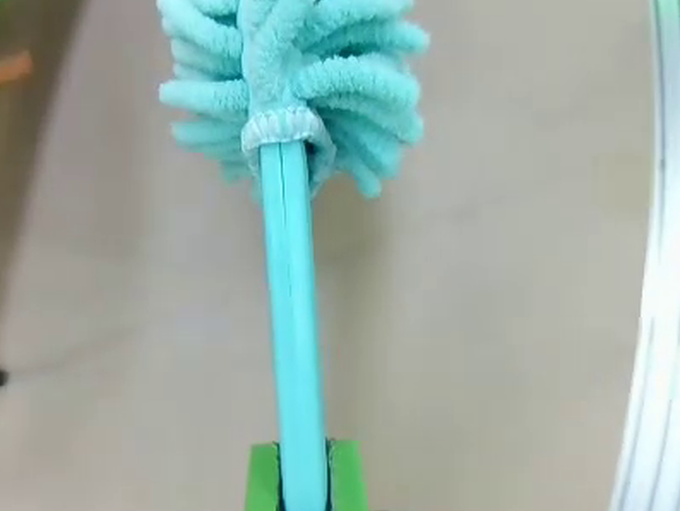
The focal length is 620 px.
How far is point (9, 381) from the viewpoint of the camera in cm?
35.7

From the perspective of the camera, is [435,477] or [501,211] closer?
[435,477]

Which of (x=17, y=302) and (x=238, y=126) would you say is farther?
(x=17, y=302)

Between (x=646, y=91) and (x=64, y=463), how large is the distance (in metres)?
0.456

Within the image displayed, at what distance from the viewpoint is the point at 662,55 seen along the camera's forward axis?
547 millimetres

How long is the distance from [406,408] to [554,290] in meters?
0.114

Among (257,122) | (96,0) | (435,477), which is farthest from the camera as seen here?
(96,0)

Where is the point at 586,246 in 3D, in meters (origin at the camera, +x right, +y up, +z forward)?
(0.153, 0.008, 0.366)

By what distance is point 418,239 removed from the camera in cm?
36.9

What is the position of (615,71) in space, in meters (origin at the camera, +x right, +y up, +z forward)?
(0.191, 0.127, 0.388)

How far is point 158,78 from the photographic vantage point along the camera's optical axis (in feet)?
1.291

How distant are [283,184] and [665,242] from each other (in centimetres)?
49.7

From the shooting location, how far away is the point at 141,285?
36.7 cm

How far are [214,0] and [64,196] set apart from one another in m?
0.300

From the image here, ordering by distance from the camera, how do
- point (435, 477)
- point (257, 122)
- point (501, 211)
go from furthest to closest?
point (501, 211), point (435, 477), point (257, 122)

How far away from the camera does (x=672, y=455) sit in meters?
0.475

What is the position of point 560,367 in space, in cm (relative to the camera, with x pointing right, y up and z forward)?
(13.3, -6.5, 35.3)

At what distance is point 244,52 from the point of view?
121 mm

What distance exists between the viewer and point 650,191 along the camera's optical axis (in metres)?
0.372

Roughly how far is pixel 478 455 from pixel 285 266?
26.7cm

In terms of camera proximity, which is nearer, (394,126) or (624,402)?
(394,126)

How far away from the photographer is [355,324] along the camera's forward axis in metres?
0.360

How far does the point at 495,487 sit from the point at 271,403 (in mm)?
142
